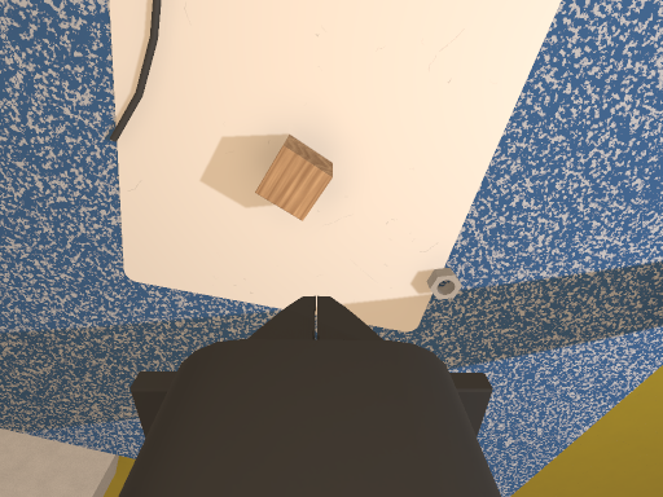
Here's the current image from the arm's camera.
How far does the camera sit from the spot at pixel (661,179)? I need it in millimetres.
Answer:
295 millimetres.
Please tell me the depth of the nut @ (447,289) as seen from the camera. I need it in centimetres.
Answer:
34.0 centimetres.
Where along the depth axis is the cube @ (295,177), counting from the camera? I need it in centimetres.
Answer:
25.4 centimetres.
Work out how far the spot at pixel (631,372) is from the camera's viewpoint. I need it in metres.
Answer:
0.399 metres.
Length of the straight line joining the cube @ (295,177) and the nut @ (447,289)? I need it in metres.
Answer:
0.183 metres.
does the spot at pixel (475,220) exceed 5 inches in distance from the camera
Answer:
Yes.
